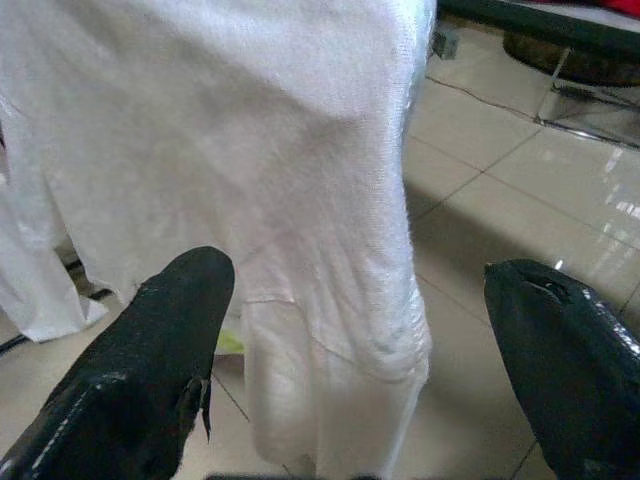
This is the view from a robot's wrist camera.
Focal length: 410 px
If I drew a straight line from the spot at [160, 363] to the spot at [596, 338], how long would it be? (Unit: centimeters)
7.0
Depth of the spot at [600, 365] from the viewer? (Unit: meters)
0.064
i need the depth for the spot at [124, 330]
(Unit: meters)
0.064
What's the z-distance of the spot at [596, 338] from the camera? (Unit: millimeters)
66
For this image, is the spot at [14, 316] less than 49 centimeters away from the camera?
nope
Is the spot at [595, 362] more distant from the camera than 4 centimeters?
yep
